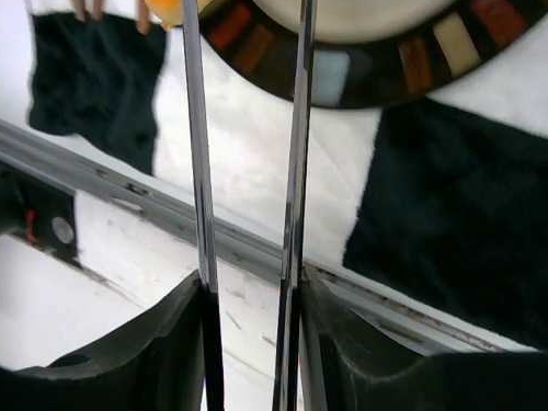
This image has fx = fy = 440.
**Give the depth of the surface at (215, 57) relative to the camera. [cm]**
26.9 centimetres or so.

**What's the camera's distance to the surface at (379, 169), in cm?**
Roughly 23.7 centimetres from the viewpoint.

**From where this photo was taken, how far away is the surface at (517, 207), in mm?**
The surface at (517, 207) sits about 207 millimetres away.

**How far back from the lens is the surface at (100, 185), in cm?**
It's 39.3 centimetres away.

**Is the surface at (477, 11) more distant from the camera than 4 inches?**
Yes.

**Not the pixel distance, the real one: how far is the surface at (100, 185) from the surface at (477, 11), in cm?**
Roughly 32.8 centimetres in a straight line.

